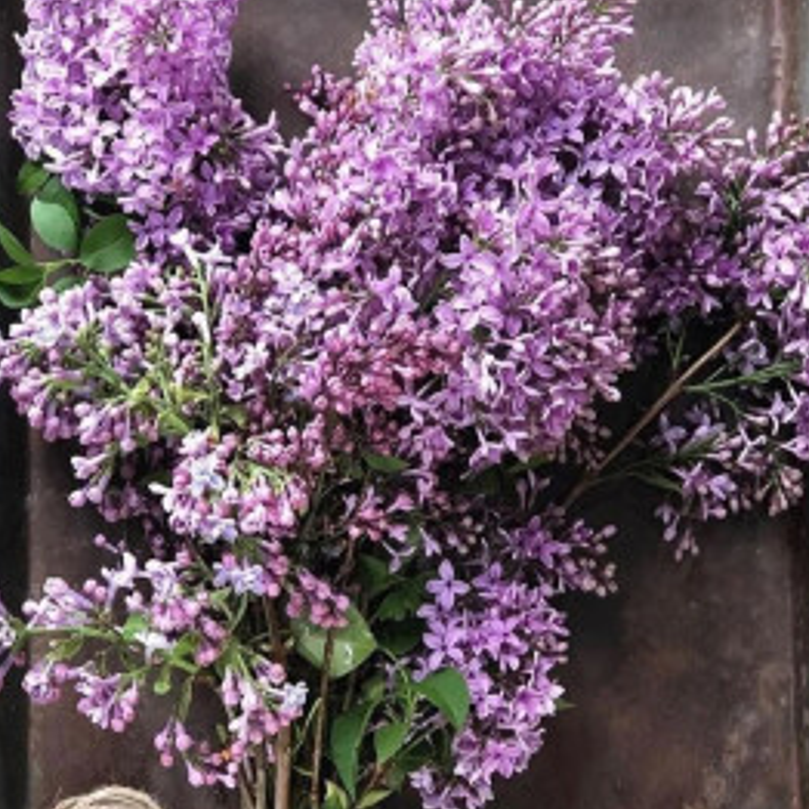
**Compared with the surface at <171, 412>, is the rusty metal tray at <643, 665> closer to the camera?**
nope

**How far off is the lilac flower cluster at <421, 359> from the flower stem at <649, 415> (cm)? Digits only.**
12.0

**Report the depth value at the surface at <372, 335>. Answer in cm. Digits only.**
64.9

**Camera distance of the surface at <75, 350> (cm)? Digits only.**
68.0

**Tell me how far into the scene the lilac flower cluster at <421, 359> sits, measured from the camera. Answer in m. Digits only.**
0.643

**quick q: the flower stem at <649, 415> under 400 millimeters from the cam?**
nope

